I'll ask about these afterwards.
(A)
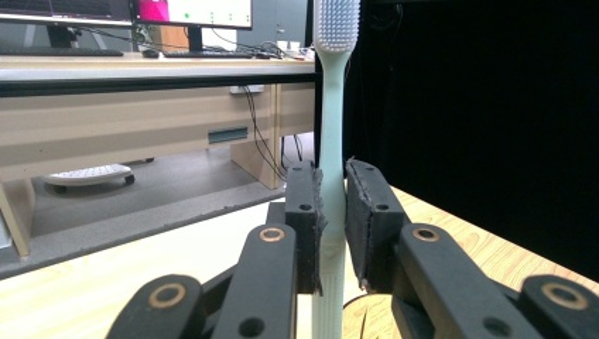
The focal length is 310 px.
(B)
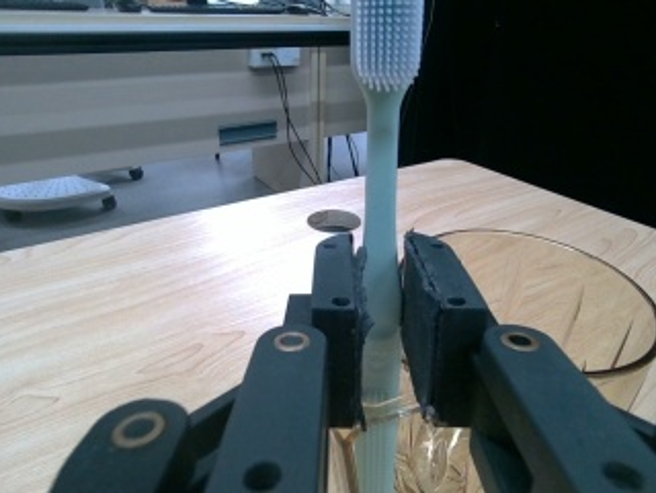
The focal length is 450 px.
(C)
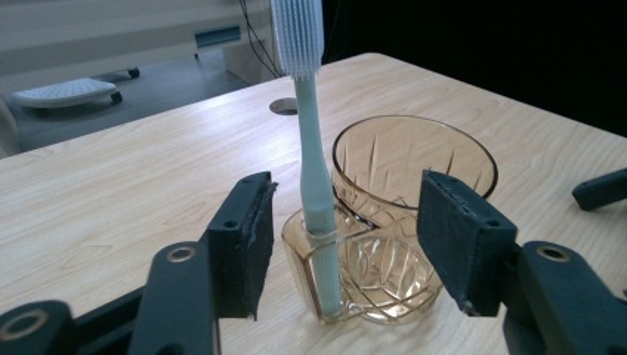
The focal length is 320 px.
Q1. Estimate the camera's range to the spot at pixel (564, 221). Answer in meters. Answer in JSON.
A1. {"result_m": 0.26}

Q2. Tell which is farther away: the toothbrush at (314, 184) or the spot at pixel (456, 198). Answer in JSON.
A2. {"result": "toothbrush at (314, 184)"}

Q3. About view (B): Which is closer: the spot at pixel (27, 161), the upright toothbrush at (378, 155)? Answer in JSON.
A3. {"result": "upright toothbrush at (378, 155)"}

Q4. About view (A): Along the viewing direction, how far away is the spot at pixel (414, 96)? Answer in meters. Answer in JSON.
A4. {"result_m": 1.28}

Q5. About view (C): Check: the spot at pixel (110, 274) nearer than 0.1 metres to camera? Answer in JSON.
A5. {"result": false}

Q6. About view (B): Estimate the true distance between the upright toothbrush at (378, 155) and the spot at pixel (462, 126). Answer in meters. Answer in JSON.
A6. {"result_m": 1.49}

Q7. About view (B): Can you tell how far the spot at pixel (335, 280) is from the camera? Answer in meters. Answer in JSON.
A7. {"result_m": 0.09}

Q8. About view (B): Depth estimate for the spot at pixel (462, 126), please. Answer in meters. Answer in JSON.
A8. {"result_m": 1.46}

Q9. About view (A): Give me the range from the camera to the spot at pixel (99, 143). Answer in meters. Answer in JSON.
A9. {"result_m": 1.23}

